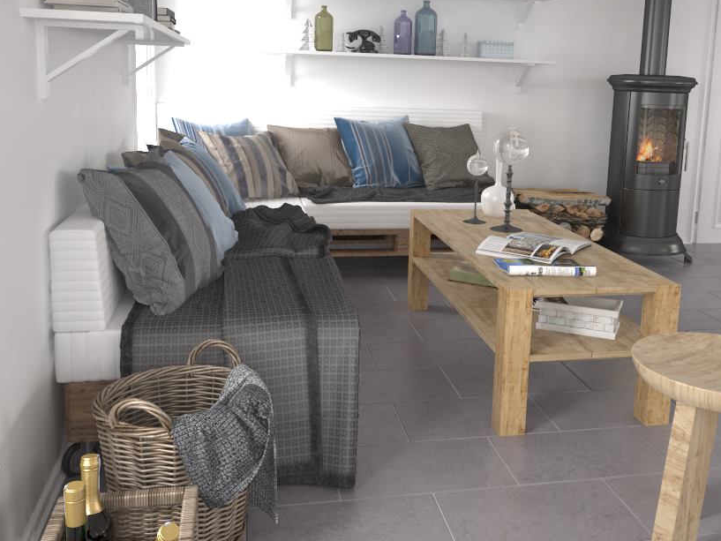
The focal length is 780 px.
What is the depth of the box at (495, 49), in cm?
499.0
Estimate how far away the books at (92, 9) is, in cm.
215.5
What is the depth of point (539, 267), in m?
2.692
